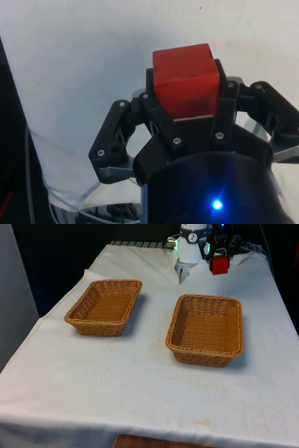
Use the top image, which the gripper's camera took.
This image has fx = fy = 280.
(1) When you look at this photo, can you tell me which of the two, the surface at (256, 29) or the surface at (103, 78), is positioned farther away from the camera that took it?
Solution: The surface at (103, 78)
(2) I'd like the distance from the camera to the surface at (59, 35). Measure in centimetres.
Solution: 37.6 cm
(3) In three-dimensional space, how far apart are the surface at (65, 113) and the surface at (249, 32), in centimetres?
Solution: 30.2 cm
(4) How far from the camera would you say the surface at (6, 17) is, in centimetres?
Solution: 36.5 cm
(5) how far is it the surface at (103, 78) to the surface at (6, 17)
Measure in centimetres.
Solution: 14.4 cm
